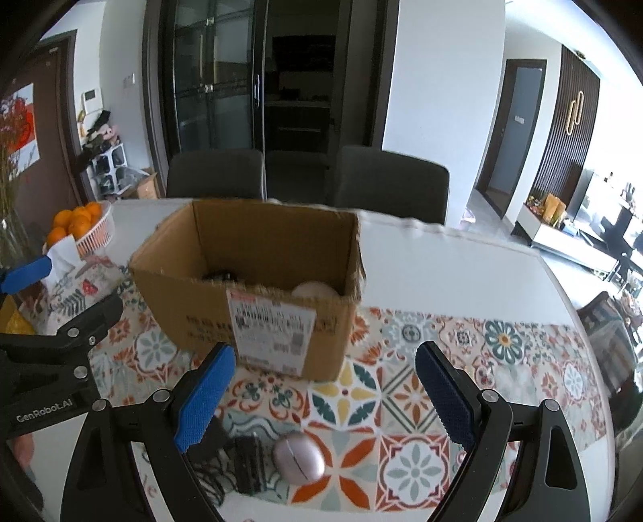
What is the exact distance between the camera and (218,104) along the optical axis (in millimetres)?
1174

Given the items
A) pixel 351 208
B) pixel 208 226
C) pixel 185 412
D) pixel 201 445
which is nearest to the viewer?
pixel 185 412

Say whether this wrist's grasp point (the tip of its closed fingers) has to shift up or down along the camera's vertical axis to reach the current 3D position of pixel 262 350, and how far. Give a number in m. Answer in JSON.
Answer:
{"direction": "down", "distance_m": 0.039}

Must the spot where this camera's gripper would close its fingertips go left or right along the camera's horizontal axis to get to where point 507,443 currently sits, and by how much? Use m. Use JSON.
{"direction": "right", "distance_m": 0.052}

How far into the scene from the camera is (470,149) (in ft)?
3.60

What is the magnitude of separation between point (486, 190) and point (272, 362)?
3879mm

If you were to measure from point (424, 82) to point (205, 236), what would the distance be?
1279 millimetres

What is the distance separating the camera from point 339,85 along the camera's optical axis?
1.17 metres

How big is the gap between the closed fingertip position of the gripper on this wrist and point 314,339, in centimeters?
8.8

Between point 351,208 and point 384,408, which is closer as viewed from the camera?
point 384,408

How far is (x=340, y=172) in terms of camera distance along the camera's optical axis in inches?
28.19

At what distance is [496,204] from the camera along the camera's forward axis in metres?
2.61

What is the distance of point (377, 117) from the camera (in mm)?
1075

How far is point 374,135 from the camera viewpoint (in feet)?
3.77

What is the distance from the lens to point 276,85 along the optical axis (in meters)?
2.44

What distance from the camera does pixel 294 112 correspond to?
2637 mm

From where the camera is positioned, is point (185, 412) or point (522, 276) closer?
point (185, 412)

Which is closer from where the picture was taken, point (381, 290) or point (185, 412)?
point (185, 412)

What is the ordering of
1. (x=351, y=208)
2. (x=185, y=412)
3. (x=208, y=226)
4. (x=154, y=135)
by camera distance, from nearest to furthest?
(x=185, y=412) < (x=208, y=226) < (x=351, y=208) < (x=154, y=135)

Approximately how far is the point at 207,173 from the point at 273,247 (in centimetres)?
48.8

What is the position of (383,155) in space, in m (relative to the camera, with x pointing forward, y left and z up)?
(0.677, -0.177, 0.367)

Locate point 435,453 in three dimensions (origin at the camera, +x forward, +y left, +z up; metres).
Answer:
(0.216, -0.131, -0.209)

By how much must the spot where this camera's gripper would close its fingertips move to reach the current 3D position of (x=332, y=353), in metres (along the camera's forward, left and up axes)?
(0.098, -0.006, -0.036)

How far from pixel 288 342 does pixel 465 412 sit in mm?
180

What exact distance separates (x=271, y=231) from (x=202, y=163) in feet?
1.69

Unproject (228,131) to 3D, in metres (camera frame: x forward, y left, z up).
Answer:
(1.305, 0.616, 0.934)

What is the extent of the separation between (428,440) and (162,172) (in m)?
2.03
